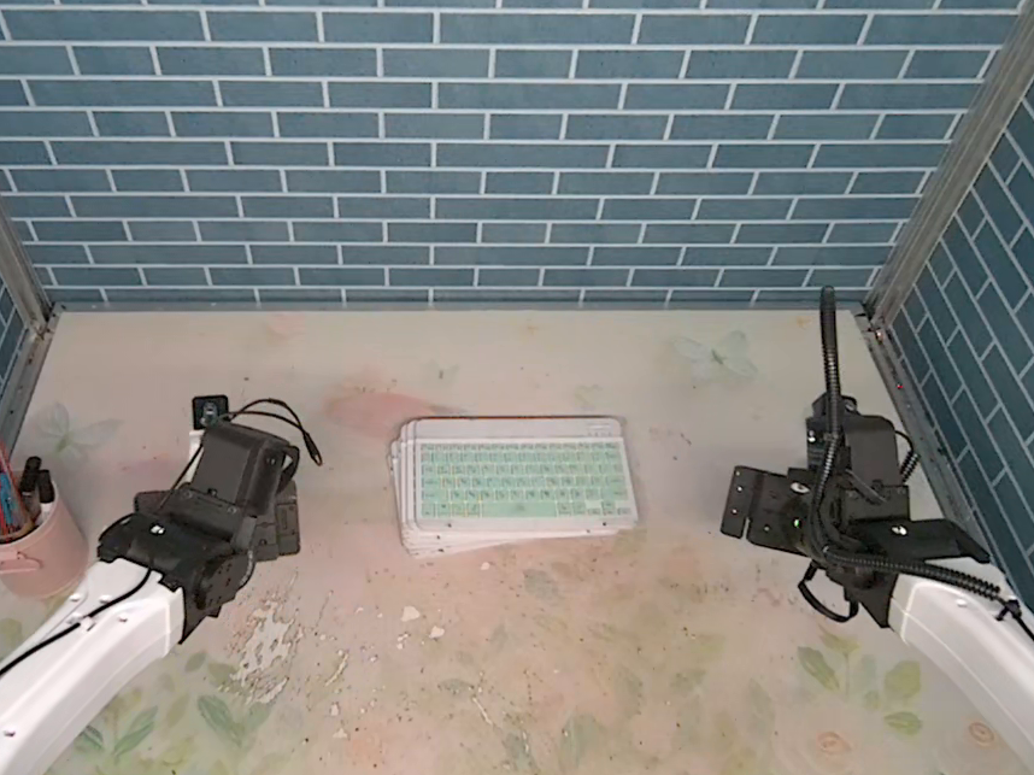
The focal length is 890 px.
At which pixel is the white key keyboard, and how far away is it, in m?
(419, 544), 0.986 m
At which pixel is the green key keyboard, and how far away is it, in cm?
(469, 475), 102.3 cm
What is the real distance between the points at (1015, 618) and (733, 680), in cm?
40.5
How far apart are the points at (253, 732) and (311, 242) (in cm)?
62.2
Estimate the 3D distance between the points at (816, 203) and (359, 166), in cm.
59.0
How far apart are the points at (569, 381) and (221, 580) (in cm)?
66.6
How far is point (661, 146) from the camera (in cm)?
107.5
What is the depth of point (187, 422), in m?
1.115
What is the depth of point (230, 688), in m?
0.894
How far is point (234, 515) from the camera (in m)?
0.644
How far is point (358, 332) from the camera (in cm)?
122.1
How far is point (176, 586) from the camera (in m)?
0.570
